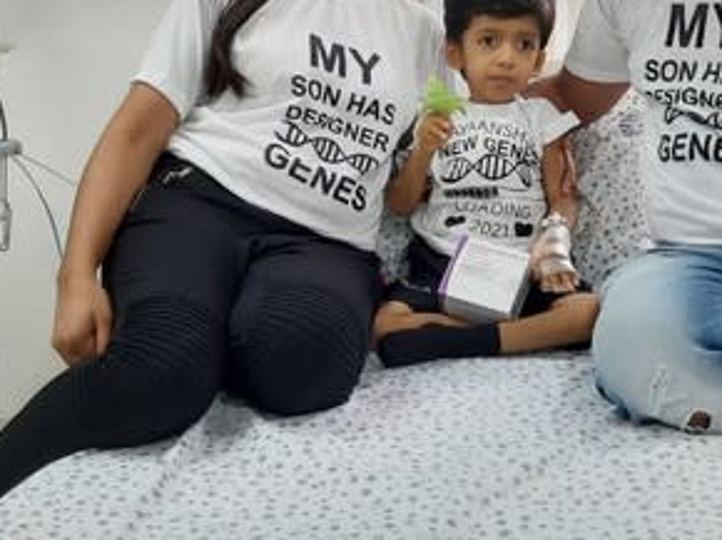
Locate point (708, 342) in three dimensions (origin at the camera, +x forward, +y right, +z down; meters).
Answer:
(1.12, 0.39, 0.08)

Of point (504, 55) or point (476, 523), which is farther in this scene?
point (504, 55)

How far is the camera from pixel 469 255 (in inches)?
58.4

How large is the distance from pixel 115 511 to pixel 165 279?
0.40m

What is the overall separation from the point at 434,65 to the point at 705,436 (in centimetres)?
80

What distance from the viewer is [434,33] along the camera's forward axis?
64.6 inches

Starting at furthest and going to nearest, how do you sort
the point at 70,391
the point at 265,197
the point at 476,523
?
the point at 265,197
the point at 70,391
the point at 476,523

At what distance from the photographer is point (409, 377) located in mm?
1334

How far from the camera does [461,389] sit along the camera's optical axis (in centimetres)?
127

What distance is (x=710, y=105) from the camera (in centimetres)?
125

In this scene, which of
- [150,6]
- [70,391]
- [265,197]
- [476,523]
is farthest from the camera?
[150,6]

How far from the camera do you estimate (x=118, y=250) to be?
143cm

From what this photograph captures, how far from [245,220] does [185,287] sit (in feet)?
0.65

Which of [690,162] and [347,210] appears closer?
[690,162]

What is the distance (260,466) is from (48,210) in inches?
56.9

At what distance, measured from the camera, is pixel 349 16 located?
1559 mm

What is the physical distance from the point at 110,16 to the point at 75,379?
1.25 metres

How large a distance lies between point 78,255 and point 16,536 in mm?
544

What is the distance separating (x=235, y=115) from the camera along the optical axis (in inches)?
59.7

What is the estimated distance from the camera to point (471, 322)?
4.74 ft

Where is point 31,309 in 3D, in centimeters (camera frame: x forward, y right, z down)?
(241, -76, 9)

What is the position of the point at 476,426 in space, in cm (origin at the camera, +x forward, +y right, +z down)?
(115, 13, 18)

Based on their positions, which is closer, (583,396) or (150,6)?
(583,396)
